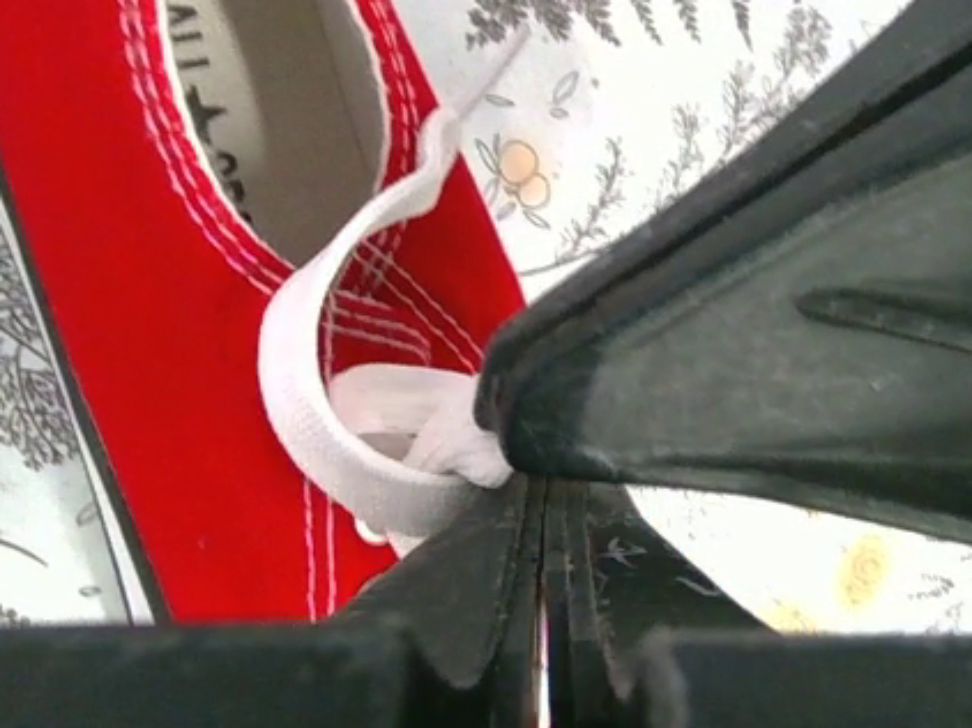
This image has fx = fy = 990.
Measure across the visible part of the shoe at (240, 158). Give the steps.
Physical size ≈ 6.4 cm
Opposite edges: (16, 242), (428, 88)
Size in pixels = √((428 − 16)² + (242 − 88)²) = 440 px
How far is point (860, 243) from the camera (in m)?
0.10
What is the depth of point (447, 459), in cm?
12.0
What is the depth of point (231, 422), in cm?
13.9
